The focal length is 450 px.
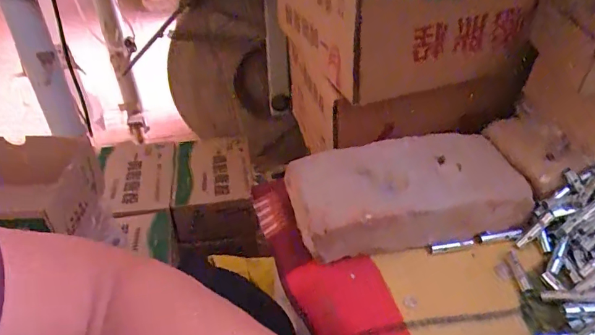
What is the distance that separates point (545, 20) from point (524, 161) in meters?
0.157

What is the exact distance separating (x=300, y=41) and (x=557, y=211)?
1.438 feet

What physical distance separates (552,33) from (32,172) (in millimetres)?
649

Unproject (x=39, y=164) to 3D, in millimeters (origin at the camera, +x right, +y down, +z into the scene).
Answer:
(-330, -4, 569)

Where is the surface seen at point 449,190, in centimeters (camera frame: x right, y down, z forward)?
(15.0, 2.3, 43.8)

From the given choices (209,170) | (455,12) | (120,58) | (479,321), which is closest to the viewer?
(479,321)

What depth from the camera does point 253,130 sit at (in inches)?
42.05

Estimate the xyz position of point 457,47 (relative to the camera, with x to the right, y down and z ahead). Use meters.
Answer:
(0.179, -0.135, 0.500)

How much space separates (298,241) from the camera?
44.9 cm

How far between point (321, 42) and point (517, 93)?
0.792ft

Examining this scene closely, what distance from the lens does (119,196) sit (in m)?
0.724

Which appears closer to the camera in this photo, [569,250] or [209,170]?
[569,250]

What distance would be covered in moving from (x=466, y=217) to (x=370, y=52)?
0.195m

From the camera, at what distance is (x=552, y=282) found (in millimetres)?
405

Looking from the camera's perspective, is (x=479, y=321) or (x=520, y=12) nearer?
(x=479, y=321)

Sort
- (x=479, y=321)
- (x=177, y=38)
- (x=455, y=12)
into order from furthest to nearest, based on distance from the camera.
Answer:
1. (x=177, y=38)
2. (x=455, y=12)
3. (x=479, y=321)

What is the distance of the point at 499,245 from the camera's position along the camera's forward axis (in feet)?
1.469

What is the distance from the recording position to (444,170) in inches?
18.14

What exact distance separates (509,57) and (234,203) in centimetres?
44.8

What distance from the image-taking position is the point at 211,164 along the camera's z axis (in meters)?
0.819

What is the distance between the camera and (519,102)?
51.9cm

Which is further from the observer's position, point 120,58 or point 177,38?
point 120,58

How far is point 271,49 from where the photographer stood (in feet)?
2.686
